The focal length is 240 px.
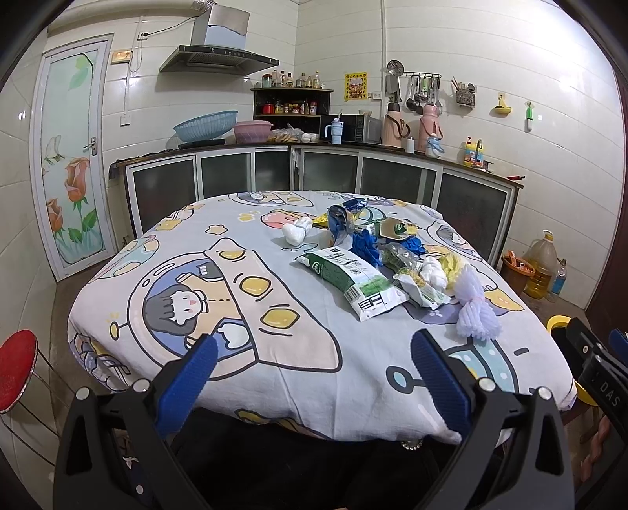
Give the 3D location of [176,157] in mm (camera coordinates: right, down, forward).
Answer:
(-878, -696, 1243)

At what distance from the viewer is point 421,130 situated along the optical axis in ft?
4.84

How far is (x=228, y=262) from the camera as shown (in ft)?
1.27

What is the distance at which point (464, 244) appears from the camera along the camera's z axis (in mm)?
533

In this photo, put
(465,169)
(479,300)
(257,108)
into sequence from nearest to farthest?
1. (479,300)
2. (465,169)
3. (257,108)

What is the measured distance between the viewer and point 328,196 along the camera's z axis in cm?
82.4

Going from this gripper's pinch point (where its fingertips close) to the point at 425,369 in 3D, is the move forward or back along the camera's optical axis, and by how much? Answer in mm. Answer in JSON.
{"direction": "back", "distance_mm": 38}

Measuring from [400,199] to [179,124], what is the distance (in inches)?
65.96

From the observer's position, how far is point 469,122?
135.3cm

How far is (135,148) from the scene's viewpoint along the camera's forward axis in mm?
1361

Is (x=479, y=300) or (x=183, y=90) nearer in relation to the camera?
(x=479, y=300)

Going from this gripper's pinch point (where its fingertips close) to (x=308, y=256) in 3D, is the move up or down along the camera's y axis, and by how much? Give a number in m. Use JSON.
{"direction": "up", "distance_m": 0.051}

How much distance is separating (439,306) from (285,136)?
2.14 metres

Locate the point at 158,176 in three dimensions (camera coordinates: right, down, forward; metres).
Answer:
(-0.976, -0.570, 1.209)

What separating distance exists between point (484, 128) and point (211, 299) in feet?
6.87

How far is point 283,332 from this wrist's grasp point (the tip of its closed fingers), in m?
0.13

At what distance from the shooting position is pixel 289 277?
36.2 centimetres

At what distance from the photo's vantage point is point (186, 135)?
4.663ft

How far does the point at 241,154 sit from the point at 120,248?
51.64 inches

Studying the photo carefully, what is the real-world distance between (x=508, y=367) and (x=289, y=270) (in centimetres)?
34.3

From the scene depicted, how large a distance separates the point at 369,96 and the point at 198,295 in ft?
7.57

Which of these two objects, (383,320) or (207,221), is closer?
(383,320)

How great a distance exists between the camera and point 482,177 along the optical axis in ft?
3.55

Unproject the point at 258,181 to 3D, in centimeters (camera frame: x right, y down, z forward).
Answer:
(-45.5, -70.4, 185.4)

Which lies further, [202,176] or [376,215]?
[202,176]

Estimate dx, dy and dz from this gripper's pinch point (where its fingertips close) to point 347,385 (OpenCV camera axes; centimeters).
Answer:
(3.1, 7.2, 6.7)

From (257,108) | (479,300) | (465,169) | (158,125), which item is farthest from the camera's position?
(257,108)
